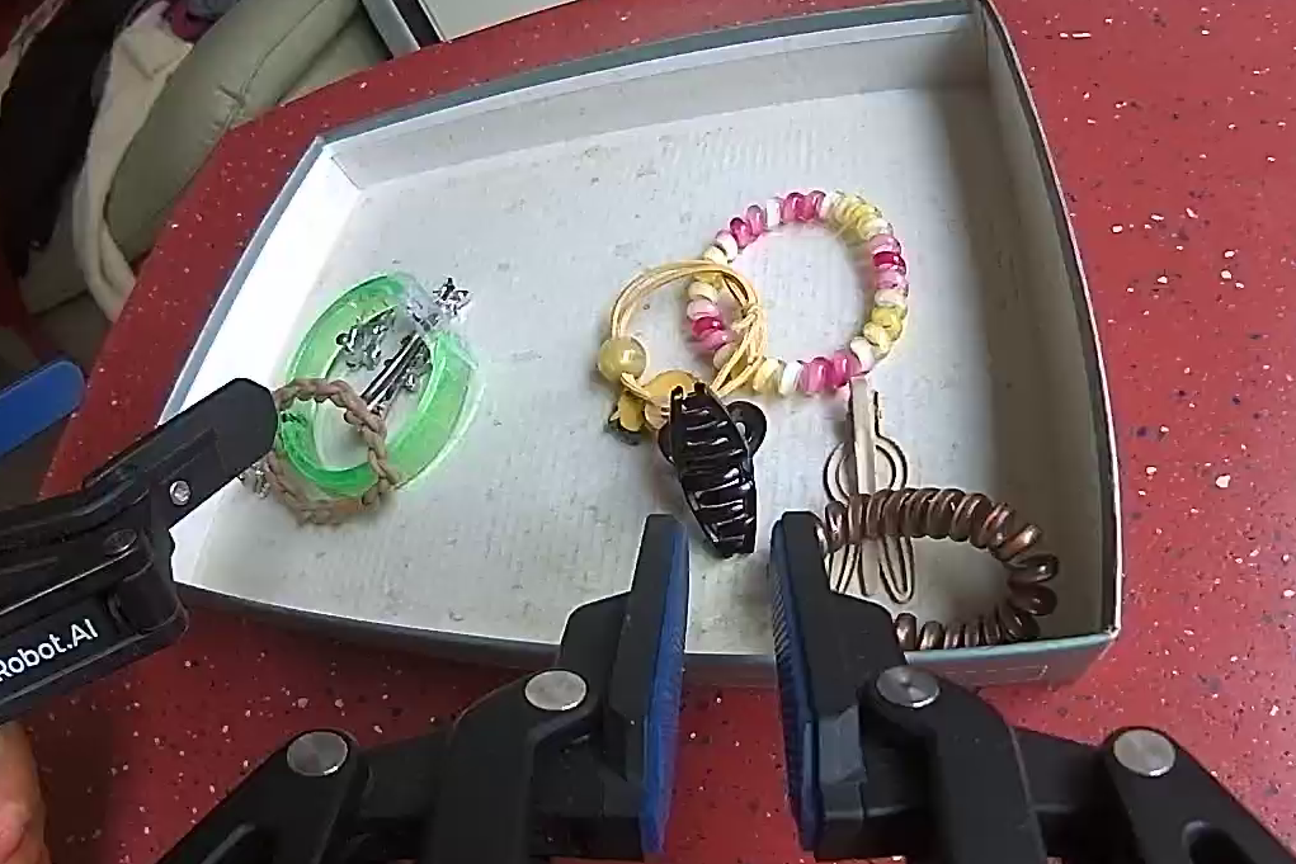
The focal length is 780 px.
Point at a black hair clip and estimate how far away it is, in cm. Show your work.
Position in the image: (711, 442)
Edge pixels: (702, 532), (715, 396)
Apparent size = √((715 − 702)² + (532 − 396)²) = 137 px
Actual size ≈ 3.2 cm
Distance from the camera = focal length × actual size / apparent size = 780 × 3.2 / 137 = 18.2 cm
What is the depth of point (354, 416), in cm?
20.6
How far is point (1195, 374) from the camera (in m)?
0.175
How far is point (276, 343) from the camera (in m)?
0.285
